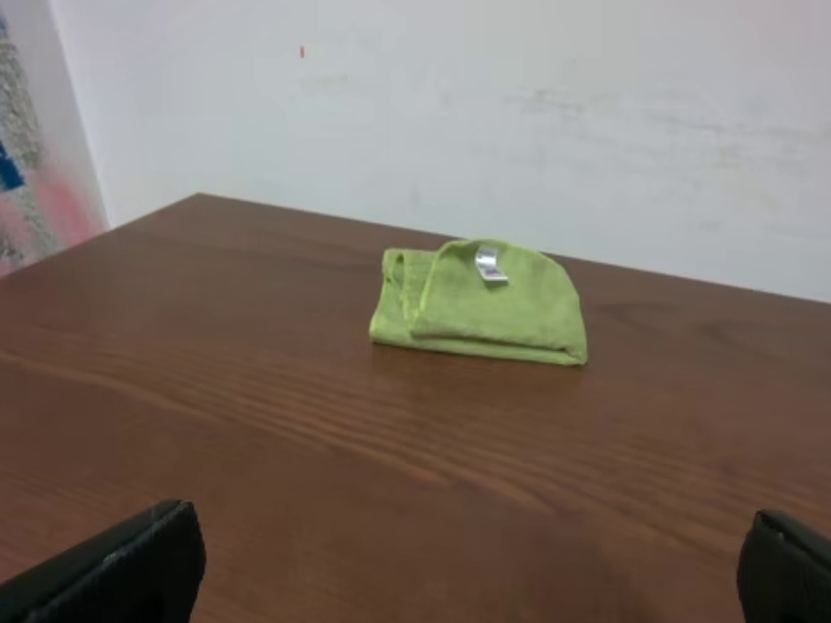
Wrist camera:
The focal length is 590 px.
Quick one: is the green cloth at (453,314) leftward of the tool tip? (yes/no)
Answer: Yes
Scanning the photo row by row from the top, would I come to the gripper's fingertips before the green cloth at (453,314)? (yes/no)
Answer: No
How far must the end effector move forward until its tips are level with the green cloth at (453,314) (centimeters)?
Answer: 34cm
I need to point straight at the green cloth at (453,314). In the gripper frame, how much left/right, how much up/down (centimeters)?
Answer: 1cm left, 12cm down
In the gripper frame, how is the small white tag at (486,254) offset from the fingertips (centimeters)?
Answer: 1cm right, 9cm down, 41cm forward
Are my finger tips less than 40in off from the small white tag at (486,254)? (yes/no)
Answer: Yes
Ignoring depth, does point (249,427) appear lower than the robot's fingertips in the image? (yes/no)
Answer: No
